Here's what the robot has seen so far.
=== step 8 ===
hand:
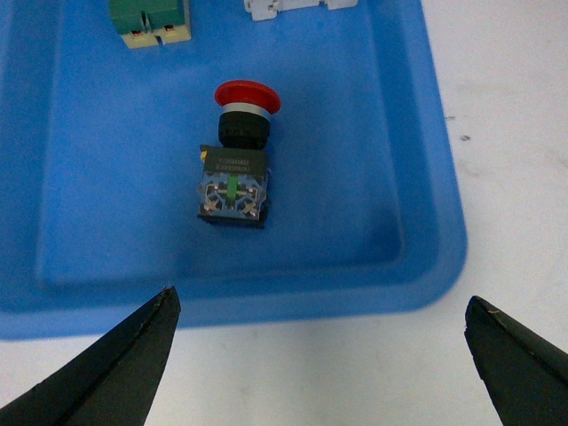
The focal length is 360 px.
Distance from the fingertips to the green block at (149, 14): 19.6 cm.
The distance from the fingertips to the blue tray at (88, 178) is 17.9 cm.
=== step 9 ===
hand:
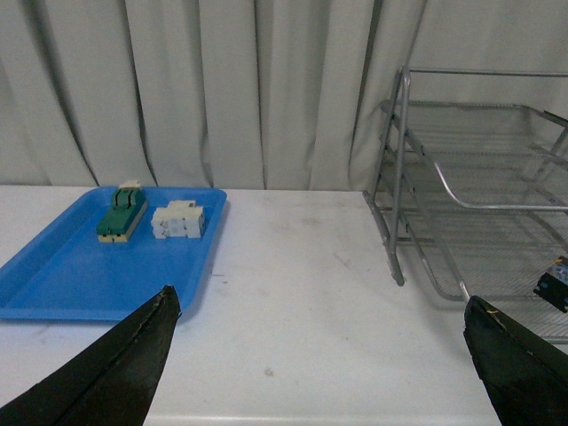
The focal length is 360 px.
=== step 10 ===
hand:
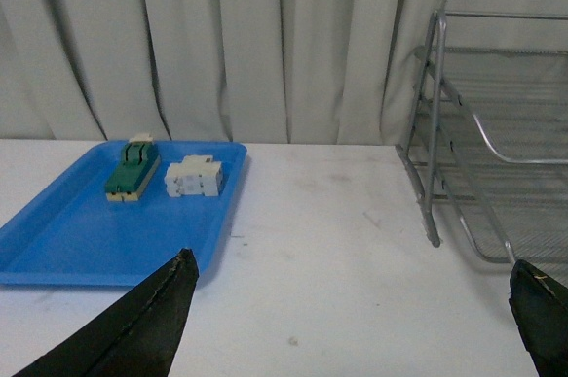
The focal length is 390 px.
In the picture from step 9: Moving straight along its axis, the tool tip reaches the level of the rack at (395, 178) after 39.3 cm.
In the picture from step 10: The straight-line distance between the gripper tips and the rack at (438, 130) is 44.7 cm.
